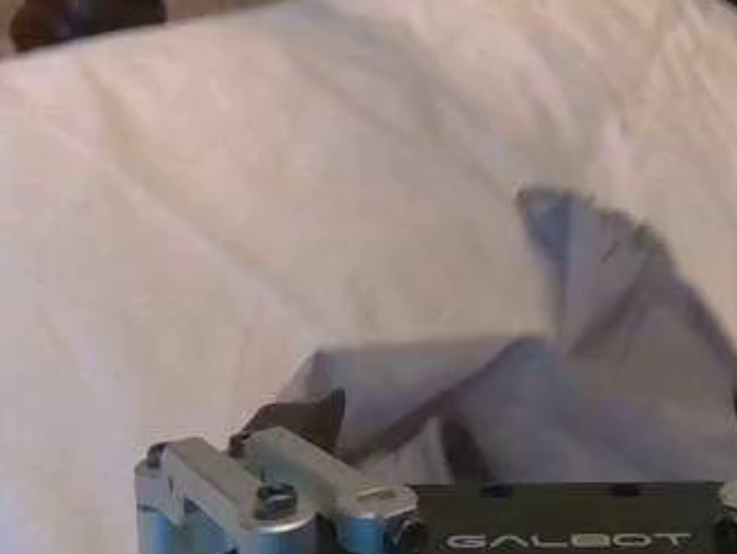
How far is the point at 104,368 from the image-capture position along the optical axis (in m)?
0.258

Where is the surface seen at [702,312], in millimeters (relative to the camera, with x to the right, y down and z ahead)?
(181, 20, 463)

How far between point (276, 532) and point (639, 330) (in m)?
0.340

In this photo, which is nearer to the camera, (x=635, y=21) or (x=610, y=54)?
(x=610, y=54)

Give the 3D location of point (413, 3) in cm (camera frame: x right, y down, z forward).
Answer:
(3.3, -19.8, 63.0)

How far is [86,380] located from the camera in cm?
25.3

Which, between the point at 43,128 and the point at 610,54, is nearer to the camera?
the point at 43,128

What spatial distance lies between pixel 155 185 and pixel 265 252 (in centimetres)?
4.5

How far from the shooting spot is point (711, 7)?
4.502 ft

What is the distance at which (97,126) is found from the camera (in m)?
0.334

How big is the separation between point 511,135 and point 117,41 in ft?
0.784

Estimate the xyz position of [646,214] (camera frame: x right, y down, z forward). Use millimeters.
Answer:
(187, -42, 576)

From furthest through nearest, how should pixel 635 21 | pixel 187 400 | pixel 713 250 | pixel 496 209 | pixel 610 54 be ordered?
pixel 635 21 > pixel 610 54 > pixel 713 250 > pixel 496 209 > pixel 187 400

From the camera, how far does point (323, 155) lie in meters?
0.399

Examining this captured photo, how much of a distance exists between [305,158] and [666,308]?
205 mm

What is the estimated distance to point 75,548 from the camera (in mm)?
224

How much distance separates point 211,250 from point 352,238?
68mm

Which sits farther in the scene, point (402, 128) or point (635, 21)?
point (635, 21)

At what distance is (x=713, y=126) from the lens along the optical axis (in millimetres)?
833

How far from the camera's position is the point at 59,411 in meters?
0.243

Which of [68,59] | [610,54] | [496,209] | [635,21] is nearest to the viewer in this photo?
[68,59]

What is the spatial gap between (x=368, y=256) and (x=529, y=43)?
361mm

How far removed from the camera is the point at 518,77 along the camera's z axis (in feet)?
1.997
